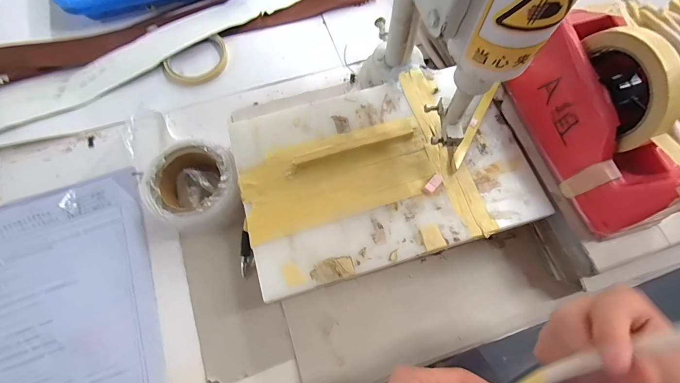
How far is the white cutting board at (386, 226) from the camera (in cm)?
35.8
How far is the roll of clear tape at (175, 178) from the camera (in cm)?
39.5
